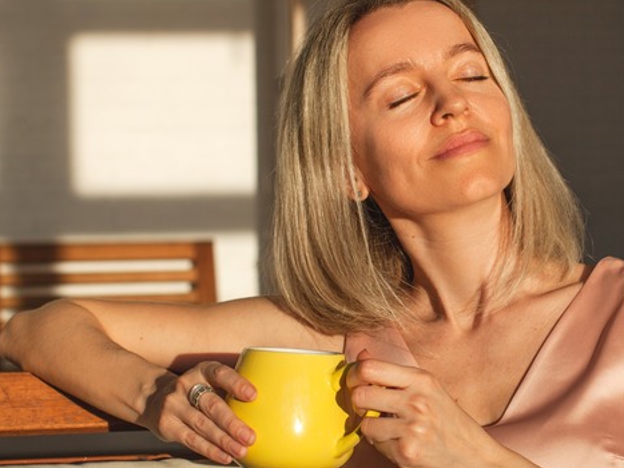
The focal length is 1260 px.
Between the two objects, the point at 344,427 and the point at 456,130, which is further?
the point at 456,130

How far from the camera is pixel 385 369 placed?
42.6 inches

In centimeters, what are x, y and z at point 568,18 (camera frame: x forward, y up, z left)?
(458, 79, -93)

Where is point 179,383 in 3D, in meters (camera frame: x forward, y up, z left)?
(1.28, -0.15, 0.13)

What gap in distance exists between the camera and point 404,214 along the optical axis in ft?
5.03

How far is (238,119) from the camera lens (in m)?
4.38

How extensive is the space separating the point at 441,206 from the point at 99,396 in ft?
1.44

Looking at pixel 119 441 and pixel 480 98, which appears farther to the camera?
pixel 119 441

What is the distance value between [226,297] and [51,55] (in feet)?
3.33

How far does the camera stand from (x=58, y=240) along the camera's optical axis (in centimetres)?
432

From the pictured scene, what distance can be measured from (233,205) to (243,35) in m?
0.59

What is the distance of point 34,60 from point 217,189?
0.75 m

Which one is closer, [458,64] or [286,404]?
[286,404]

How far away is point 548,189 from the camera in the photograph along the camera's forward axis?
1.56 m

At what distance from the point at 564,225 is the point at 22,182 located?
9.96ft

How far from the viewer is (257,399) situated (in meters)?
1.12

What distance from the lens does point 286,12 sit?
174 inches

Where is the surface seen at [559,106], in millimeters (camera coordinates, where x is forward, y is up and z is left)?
(4557, 462, -895)

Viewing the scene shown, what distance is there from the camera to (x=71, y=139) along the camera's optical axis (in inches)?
170

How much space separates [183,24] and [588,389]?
326 cm

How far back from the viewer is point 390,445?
114cm

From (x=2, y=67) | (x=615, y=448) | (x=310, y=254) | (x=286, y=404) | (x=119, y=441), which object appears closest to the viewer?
(x=286, y=404)

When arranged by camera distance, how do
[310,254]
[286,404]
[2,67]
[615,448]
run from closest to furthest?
[286,404], [615,448], [310,254], [2,67]
